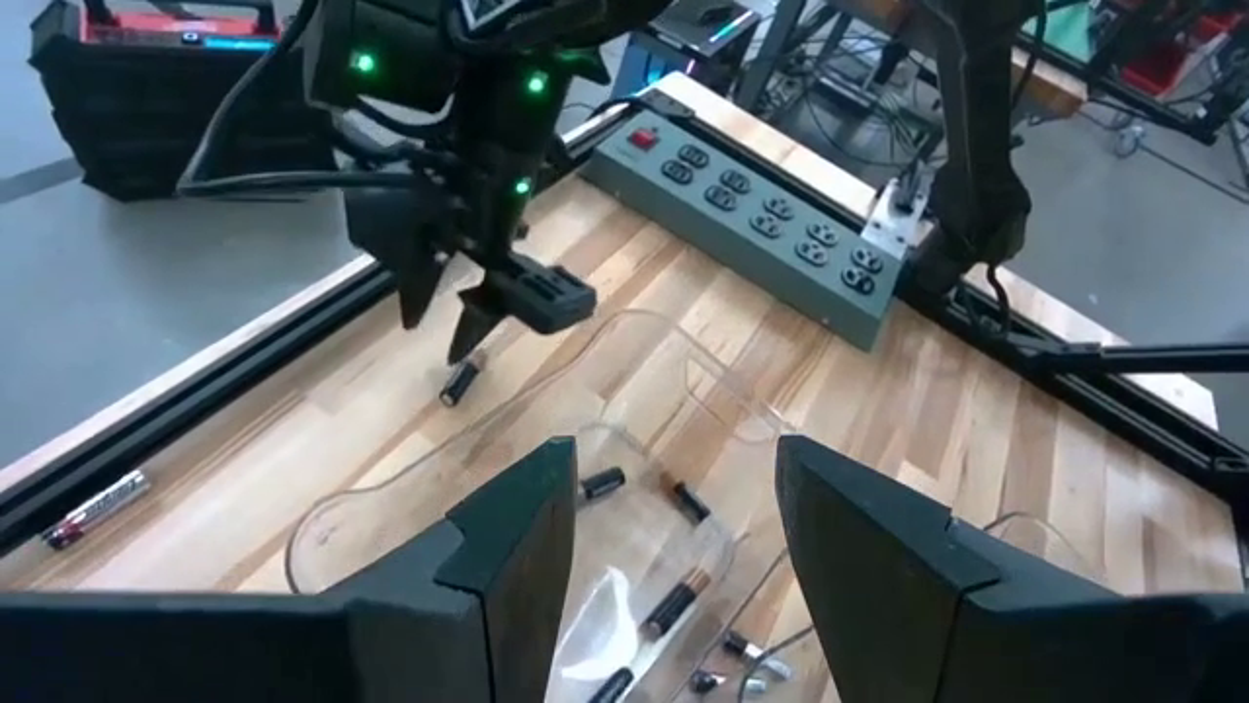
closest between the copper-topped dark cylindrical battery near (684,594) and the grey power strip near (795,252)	The copper-topped dark cylindrical battery.
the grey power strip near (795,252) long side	0.315 m.
